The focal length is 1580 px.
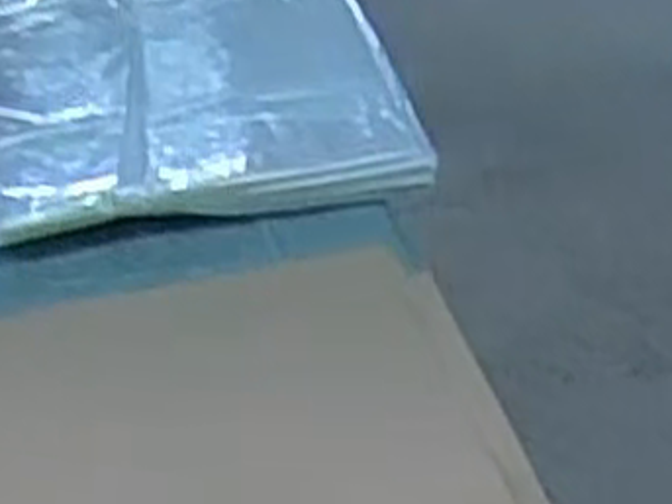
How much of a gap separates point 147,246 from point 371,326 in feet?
0.584

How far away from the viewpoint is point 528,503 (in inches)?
24.87

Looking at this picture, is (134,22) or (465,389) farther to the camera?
(134,22)

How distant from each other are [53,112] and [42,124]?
0.016m

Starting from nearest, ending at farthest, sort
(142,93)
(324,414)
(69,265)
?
(324,414)
(69,265)
(142,93)

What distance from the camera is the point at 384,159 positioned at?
0.836 m

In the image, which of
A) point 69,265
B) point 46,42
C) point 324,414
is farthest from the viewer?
point 46,42

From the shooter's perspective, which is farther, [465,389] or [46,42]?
[46,42]

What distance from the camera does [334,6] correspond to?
1.011 m

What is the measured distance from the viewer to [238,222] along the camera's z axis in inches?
32.79

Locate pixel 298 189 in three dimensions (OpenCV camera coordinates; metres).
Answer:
(-0.019, -0.033, 0.823)

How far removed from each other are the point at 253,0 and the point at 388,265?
1.111ft

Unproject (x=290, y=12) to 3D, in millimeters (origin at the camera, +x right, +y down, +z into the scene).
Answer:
(-29, -153, 1020)

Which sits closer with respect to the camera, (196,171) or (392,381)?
(392,381)

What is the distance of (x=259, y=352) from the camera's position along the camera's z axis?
68.6 cm

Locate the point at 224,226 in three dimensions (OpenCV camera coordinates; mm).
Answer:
(-59, -14, 833)

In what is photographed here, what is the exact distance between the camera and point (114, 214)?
0.824m

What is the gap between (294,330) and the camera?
2.291ft

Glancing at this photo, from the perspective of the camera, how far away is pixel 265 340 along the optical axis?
2.268 feet

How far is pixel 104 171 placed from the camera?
850 mm

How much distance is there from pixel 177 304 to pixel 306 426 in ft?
0.353

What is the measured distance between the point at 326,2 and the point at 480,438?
441 mm

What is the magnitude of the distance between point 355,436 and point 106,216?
232 millimetres
